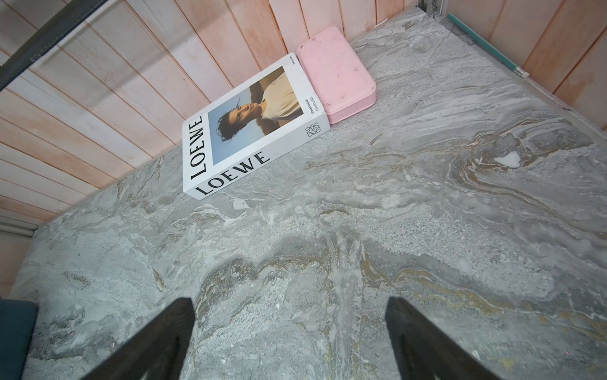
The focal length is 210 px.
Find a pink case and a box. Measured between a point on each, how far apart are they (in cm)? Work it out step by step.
Pink case: at (340, 78), depth ≈ 35.0 cm
Box: at (268, 116), depth ≈ 36.5 cm
Offset across the image ≈ 13.1 cm
Depth offset = 36.5 - 35.0 = 1.5 cm
Distance = √(offset across the image² + depth offset²) = √(13.1² + 1.5²) = 13.2 cm
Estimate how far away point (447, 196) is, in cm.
25.1
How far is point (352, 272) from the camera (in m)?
0.256
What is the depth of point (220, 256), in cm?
33.7
